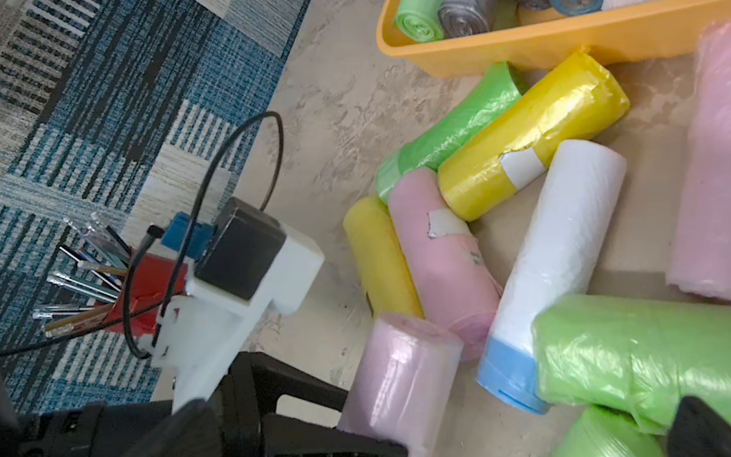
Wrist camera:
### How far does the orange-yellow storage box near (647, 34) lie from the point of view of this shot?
Depth: 23.7 cm.

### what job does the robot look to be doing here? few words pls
picking up rolls of plastic bags

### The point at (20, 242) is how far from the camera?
The camera is 68.1 cm from the point at (20, 242).

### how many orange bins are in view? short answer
just one

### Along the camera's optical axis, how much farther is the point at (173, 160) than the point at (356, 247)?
The point at (173, 160) sits 37.3 cm further back.

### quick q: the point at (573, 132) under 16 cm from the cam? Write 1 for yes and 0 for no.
0

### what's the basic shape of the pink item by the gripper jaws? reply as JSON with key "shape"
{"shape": "cylinder"}

